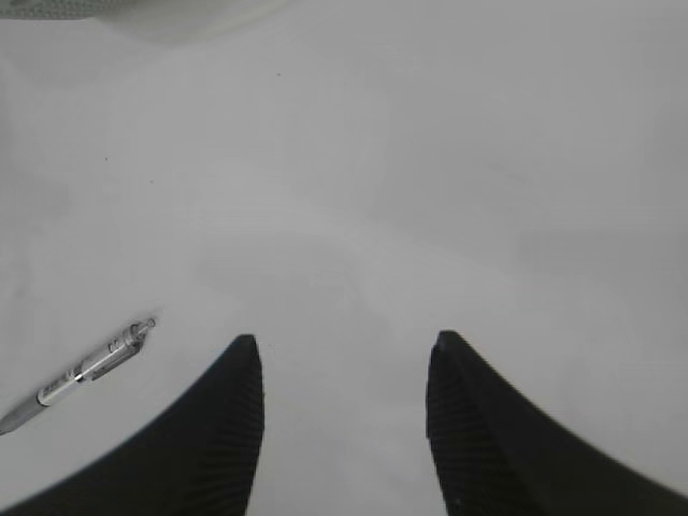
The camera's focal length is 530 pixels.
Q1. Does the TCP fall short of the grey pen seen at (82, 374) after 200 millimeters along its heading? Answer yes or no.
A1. No.

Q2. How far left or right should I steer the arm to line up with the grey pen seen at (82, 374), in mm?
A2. To line the gripper up with the grey pen seen at (82, 374), it needs to move 157 millimeters to the left.

